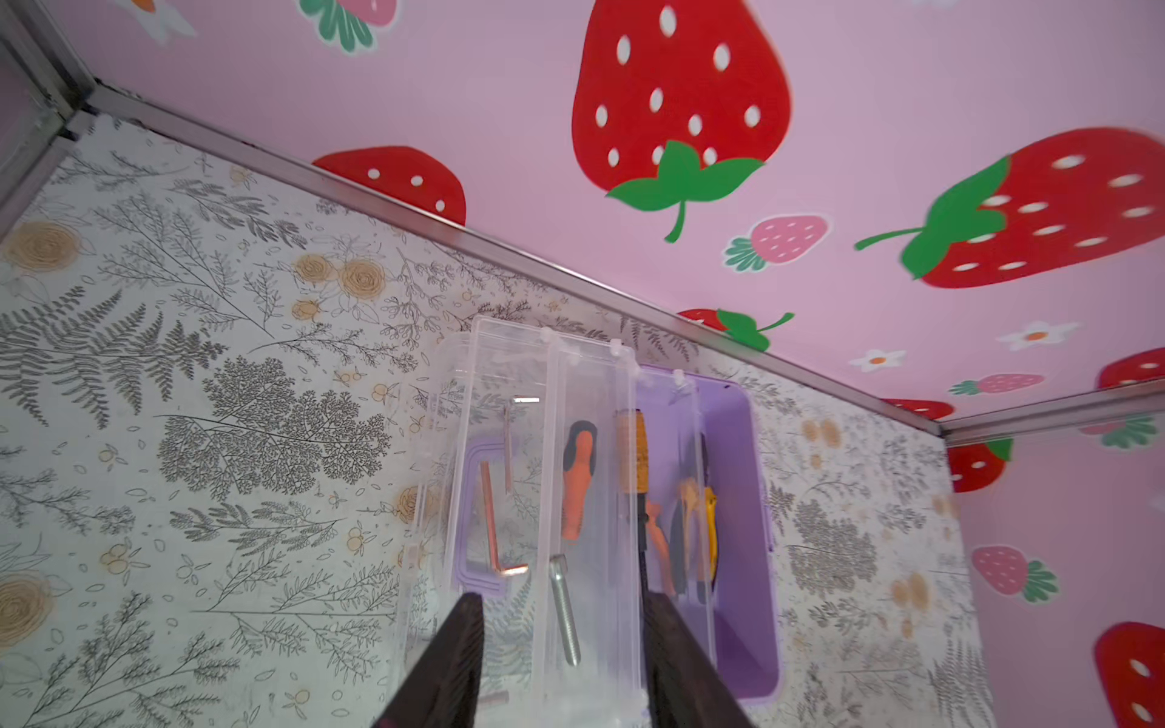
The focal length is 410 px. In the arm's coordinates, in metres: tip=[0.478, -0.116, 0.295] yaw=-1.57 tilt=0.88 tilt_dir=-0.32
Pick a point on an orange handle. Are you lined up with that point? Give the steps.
Orange handle: pixel (580, 441)
Where the gripper would land if lowered straight down: (437, 564)
Gap right in the image ~ 0.088 m
Gap up in the image ~ 0.084 m
Image right, in the arm's axes = (cos(yaw), sin(yaw)) = (cos(-1.57), sin(-1.57)) = (0.001, -1.000)
Image up, in the arm's axes = (-sin(yaw), cos(yaw)) = (1.000, 0.001)
Move = gap right * image right + gap up * image up = 0.088 * (0.001, -1.000) + 0.084 * (1.000, 0.001) = (0.084, -0.088) m
New position = tip + move = (0.478, -0.116) + (0.084, -0.088) = (0.562, -0.204) m
Length of the move = sqrt(0.084**2 + (-0.088)**2) = 0.122 m
Lined up (within 0.02 m)? 0.122 >= 0.02, so no
